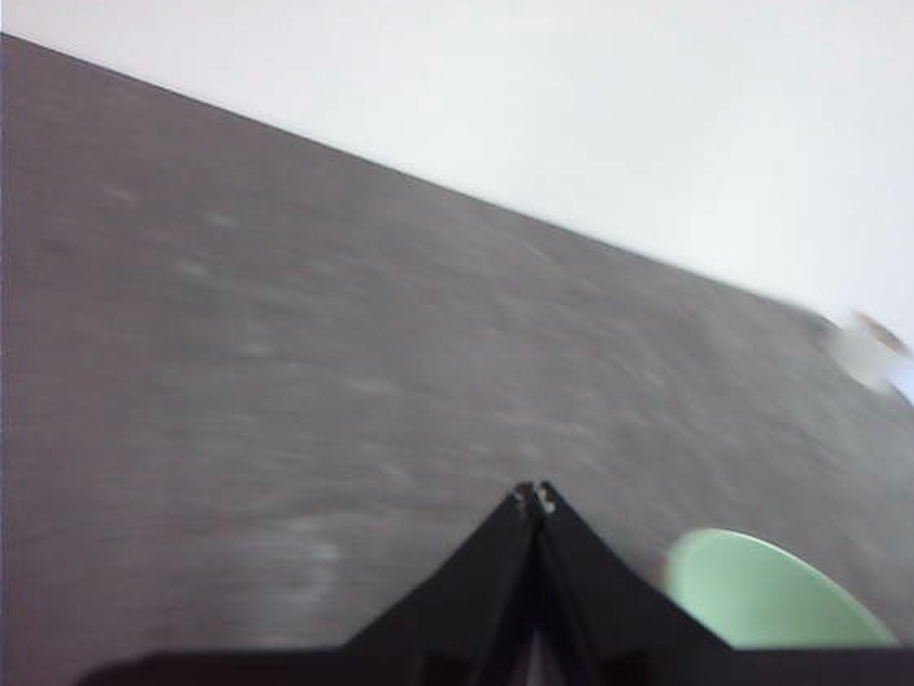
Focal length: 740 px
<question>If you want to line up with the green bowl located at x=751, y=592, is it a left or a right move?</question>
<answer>right</answer>
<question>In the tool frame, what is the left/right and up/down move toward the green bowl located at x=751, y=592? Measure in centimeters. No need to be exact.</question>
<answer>12 to the right, then 18 down</answer>
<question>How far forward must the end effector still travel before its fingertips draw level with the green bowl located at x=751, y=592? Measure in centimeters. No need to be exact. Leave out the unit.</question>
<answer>21</answer>
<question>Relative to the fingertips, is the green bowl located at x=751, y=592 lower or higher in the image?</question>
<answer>lower</answer>
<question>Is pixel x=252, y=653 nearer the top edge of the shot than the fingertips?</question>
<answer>no</answer>
